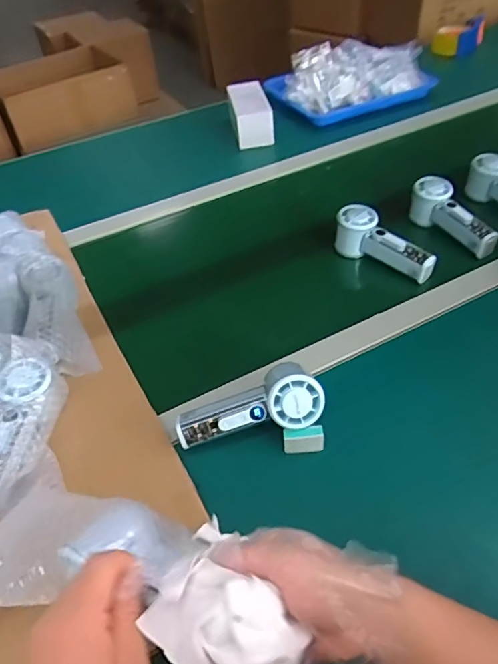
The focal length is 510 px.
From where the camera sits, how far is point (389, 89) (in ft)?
3.56

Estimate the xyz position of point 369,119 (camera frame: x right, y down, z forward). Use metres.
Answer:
(0.254, -0.449, 1.077)

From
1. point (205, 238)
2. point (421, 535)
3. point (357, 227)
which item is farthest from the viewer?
point (421, 535)

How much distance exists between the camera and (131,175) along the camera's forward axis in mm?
1313

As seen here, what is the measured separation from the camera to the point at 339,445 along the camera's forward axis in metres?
0.93

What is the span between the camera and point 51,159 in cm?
129.8

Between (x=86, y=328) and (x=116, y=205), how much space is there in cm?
79.5

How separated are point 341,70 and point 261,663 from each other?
1.09 m

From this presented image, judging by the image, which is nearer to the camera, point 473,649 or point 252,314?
point 473,649

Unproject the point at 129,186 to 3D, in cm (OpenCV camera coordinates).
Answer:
(-31.1, -37.7, 132.5)

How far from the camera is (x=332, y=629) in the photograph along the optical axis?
31.5 cm

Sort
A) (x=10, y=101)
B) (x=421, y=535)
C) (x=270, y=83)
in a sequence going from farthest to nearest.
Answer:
1. (x=10, y=101)
2. (x=270, y=83)
3. (x=421, y=535)

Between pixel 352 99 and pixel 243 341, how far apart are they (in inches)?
23.62

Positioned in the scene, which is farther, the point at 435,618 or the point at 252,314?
the point at 252,314

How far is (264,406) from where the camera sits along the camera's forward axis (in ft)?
1.70

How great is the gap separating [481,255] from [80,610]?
660 mm

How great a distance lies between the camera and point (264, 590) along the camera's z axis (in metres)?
0.31

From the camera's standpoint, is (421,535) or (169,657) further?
(421,535)

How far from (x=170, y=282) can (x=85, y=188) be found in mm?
624

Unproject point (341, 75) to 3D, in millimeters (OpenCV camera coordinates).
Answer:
(194, -537, 1071)

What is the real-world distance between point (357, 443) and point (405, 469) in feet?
0.31

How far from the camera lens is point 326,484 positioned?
94.7 centimetres

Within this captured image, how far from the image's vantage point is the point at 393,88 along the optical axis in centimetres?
108.2
